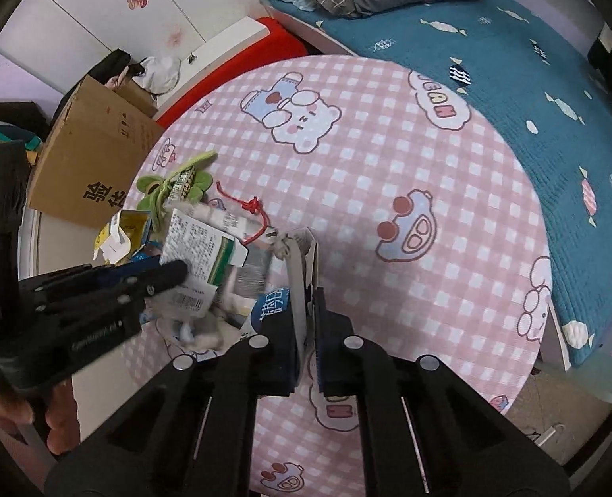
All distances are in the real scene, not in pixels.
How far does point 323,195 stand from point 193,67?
1152 millimetres

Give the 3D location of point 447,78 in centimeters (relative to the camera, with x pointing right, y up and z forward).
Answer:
(37.9, 44.3, 45.0)

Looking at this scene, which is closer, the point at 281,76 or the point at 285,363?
the point at 285,363

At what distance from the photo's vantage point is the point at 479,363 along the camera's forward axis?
151 mm

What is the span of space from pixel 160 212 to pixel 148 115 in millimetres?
1015

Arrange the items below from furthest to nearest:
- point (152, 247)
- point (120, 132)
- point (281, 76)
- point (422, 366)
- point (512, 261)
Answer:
point (120, 132) > point (281, 76) > point (152, 247) > point (512, 261) > point (422, 366)

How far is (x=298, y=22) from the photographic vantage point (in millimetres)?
697

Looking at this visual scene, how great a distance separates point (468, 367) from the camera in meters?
0.153

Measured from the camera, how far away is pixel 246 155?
24.7 cm

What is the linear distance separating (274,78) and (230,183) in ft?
0.499

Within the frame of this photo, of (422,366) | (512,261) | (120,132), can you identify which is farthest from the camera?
(120,132)

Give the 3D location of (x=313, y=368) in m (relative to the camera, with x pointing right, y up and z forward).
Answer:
(0.007, -0.104, 0.193)

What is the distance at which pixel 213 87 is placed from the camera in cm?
87.8

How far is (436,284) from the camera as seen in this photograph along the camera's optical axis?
174mm

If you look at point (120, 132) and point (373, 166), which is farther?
point (120, 132)

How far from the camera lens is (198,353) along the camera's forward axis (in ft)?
0.744

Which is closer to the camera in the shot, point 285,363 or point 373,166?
point 285,363

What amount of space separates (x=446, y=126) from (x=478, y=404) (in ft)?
0.753

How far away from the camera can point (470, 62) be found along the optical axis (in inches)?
17.00

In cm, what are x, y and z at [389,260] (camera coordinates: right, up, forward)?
(6.7, -1.0, 18.9)

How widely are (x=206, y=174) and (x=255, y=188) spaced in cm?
7.1

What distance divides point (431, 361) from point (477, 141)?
0.694 feet

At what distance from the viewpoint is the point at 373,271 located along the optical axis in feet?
0.629
